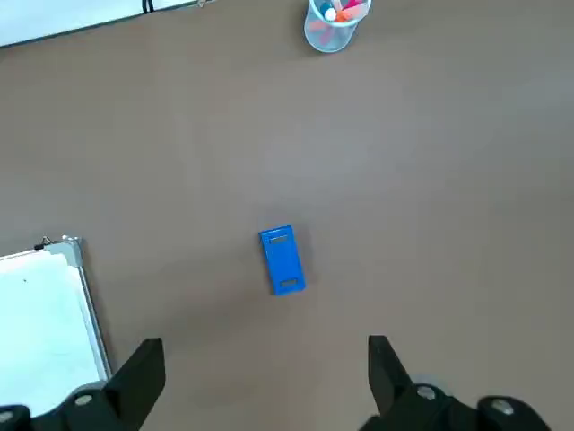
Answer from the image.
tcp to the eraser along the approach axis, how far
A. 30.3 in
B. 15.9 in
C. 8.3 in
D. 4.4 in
B

